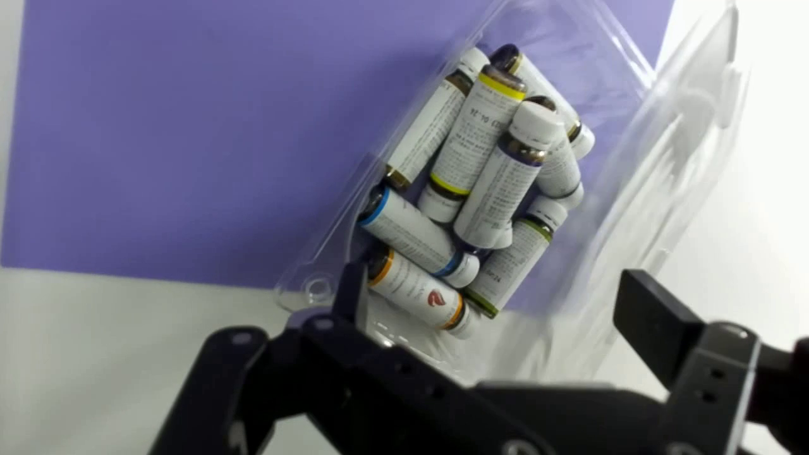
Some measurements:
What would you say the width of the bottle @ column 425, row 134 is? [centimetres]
1.7 cm

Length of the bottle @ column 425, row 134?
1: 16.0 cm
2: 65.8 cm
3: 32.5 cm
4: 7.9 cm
4

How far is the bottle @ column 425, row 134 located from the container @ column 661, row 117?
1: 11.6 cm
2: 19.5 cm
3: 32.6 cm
2

